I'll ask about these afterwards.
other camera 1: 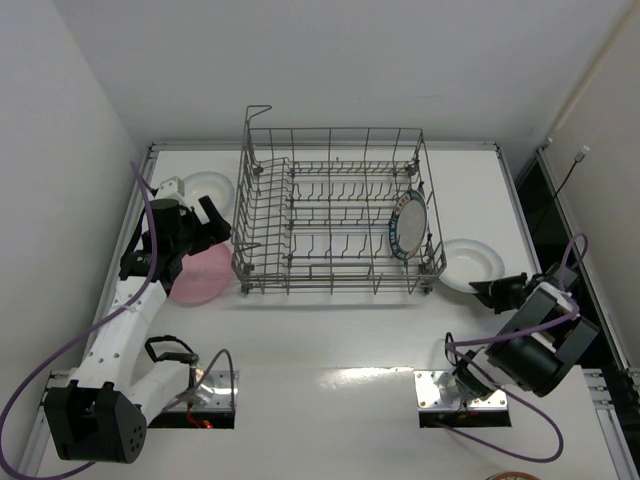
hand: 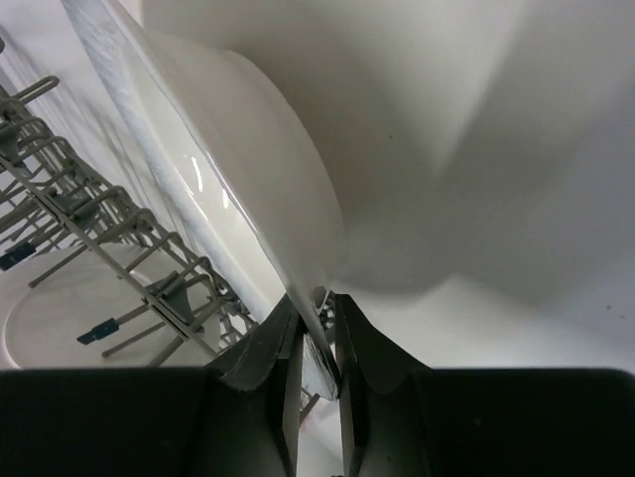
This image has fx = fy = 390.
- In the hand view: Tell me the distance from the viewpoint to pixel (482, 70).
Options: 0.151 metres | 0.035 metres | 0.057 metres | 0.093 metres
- 0.093 metres
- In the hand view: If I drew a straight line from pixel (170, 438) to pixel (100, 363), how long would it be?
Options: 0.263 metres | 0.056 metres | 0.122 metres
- 0.263 metres
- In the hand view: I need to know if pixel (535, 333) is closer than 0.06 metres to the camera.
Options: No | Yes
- No
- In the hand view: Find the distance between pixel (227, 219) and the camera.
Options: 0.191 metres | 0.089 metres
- 0.191 metres
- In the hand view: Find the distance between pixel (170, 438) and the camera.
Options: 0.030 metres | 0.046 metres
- 0.030 metres
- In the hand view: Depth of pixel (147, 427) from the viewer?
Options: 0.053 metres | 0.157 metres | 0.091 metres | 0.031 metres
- 0.031 metres
